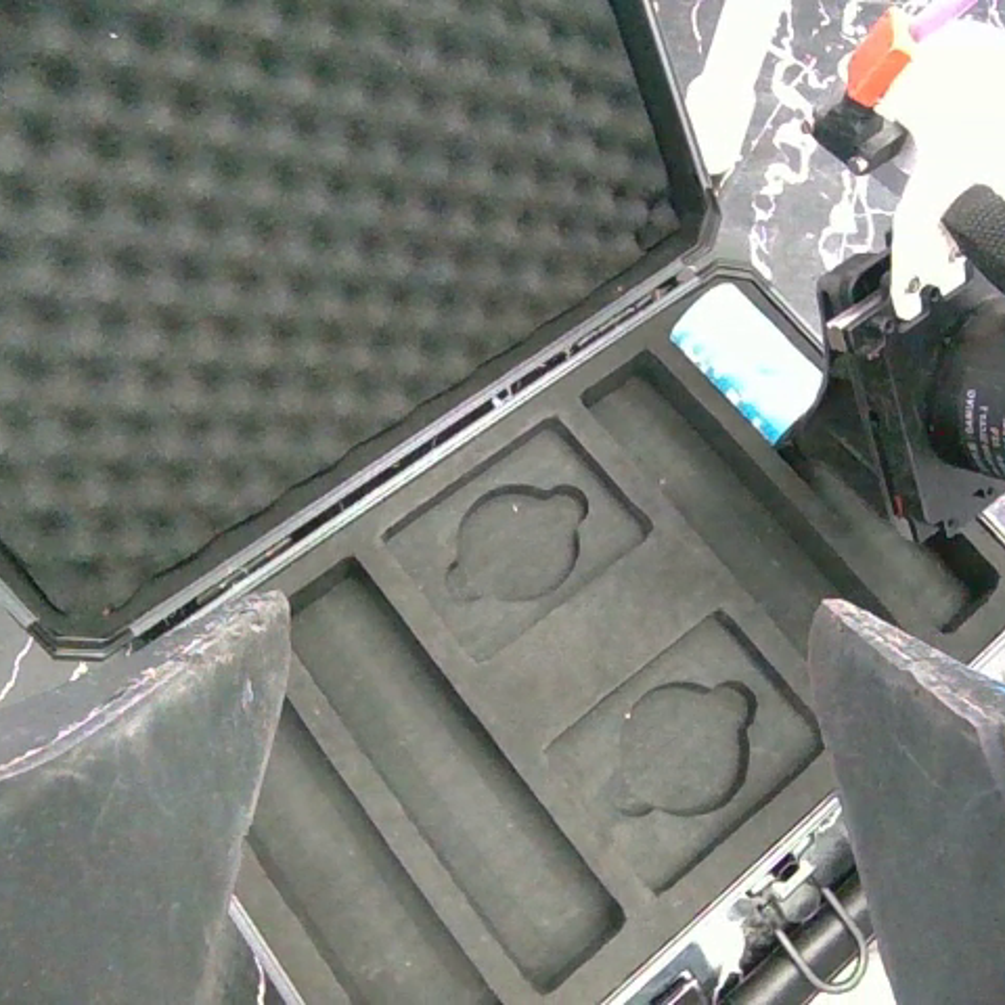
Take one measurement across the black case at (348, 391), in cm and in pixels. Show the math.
True size: about 33.7 cm
Edge pixels: (48, 647), (681, 108)
Size in the image = sqrt((681 - 48)^2 + (647 - 108)^2) = 831 px
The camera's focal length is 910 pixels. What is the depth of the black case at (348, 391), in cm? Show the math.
Distance from the camera = focal length * true size / size in the image = 910 * 33.7 / 831 = 36.9 cm
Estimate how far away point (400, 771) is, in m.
0.35
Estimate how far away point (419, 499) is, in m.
0.37
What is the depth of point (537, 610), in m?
0.37
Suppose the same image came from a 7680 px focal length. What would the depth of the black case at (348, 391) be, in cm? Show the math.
Distance from the camera = focal length * true size / size in the image = 7680 * 33.7 / 831 = 311.5 cm
